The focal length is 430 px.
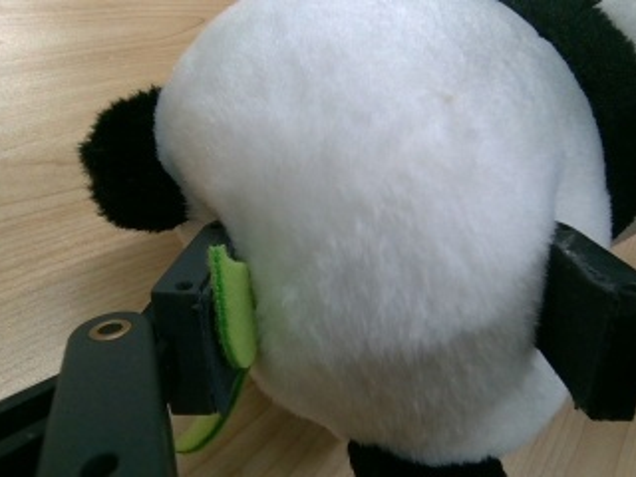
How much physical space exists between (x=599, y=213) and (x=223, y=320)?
97 millimetres

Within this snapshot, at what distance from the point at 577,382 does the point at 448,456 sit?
0.034 metres

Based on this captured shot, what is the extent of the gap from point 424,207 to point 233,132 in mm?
40

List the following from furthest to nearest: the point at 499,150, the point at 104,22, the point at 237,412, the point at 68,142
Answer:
the point at 104,22, the point at 68,142, the point at 237,412, the point at 499,150

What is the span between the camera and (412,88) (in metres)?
0.091

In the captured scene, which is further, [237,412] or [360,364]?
[237,412]

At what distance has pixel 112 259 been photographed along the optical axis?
144 millimetres

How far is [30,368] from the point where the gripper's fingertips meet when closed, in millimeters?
98

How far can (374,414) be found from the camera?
0.079 meters

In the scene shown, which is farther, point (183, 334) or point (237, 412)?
point (237, 412)

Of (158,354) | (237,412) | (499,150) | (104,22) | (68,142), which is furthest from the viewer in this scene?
(104,22)

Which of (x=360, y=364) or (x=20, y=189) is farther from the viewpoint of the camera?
(x=20, y=189)

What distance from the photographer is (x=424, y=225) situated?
0.242ft

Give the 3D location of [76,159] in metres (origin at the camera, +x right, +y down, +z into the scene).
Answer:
(-0.087, -0.028, 0.159)

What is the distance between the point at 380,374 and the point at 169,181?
67 mm

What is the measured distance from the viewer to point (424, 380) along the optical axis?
0.249 ft

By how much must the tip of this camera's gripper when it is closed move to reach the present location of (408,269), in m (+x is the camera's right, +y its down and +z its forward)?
(0.000, -0.001, -0.038)

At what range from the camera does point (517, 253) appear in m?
0.076

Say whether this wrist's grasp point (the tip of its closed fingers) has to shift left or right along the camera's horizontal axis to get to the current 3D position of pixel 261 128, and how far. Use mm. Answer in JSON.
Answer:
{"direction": "left", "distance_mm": 27}

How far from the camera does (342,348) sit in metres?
0.077

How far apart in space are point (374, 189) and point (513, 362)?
42 millimetres

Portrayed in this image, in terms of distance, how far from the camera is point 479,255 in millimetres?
74

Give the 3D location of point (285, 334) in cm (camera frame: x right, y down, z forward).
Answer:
(-0.6, 1.8, 8.1)

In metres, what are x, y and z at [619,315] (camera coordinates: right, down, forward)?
(0.047, 0.012, 0.065)

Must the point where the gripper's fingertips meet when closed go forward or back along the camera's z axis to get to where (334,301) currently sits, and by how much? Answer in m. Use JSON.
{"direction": "back", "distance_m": 0.036}

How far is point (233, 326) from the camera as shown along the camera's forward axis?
0.079 metres

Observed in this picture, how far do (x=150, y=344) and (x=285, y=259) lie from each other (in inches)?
1.05
